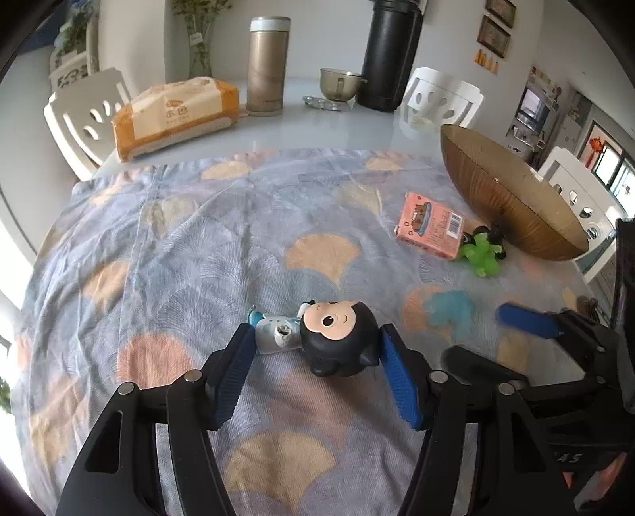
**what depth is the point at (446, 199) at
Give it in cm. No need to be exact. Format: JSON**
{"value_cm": 26}

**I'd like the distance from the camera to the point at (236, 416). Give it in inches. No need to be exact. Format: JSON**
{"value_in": 4}

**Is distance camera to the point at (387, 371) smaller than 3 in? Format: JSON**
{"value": false}

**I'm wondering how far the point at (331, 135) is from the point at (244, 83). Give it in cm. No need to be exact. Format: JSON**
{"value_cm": 54}

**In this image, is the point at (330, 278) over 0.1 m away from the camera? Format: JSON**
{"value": true}

